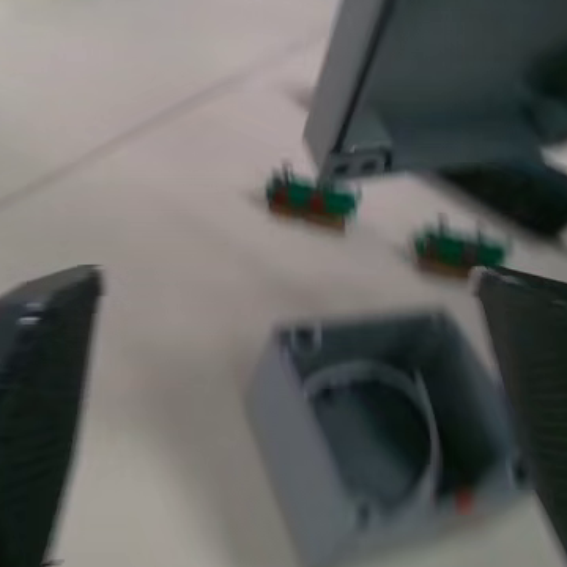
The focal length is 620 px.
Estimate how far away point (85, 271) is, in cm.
10.0
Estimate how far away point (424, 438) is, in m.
0.228
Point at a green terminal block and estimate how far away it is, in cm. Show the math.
Pixel: (328, 205)
Edge pixels: (266, 185), (352, 215)
Apparent span = √((352 - 266)² + (215 - 185)²) = 91 px
Physical span ≈ 4.7 cm
Depth = focal length × physical span / apparent span = 620 × 4.7 / 91 = 32.0 cm
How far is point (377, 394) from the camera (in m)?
0.238
